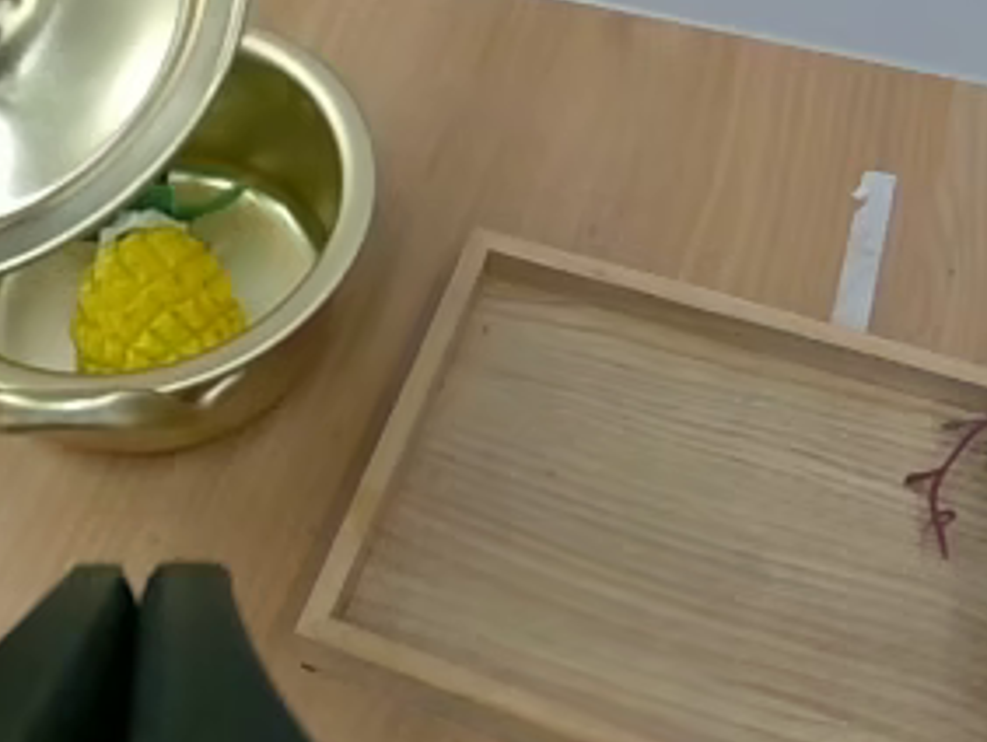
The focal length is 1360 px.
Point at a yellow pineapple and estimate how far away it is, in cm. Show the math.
Pixel: (155, 295)
Opposite edges: (71, 314), (221, 264)
Apparent size = √((221 − 71)² + (314 − 264)²) = 158 px
Physical size ≈ 5.1 cm
Depth = focal length × physical size ÷ apparent size = 1360 × 5.1 ÷ 158 = 43.9 cm
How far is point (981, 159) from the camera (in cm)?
50.5
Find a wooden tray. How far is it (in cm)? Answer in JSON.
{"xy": [708, 561], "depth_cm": 41.1}
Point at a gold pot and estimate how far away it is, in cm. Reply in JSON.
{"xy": [281, 190], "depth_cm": 50.8}
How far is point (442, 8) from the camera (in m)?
0.584
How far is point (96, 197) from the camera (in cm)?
32.4
